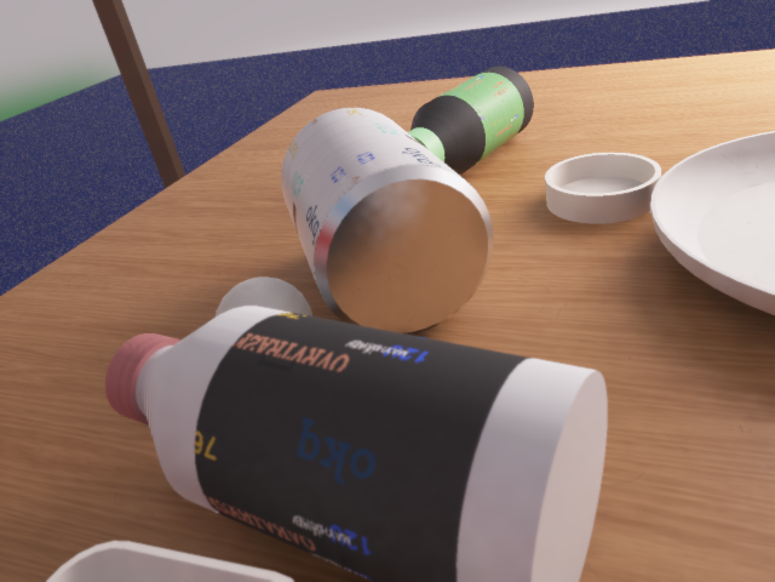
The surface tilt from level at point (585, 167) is 89 deg.
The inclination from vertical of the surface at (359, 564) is 7 deg.
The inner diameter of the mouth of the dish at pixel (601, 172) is 53 millimeters.
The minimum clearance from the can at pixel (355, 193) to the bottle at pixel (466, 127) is 29 millimeters.
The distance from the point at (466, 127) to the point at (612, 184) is 92 millimeters.
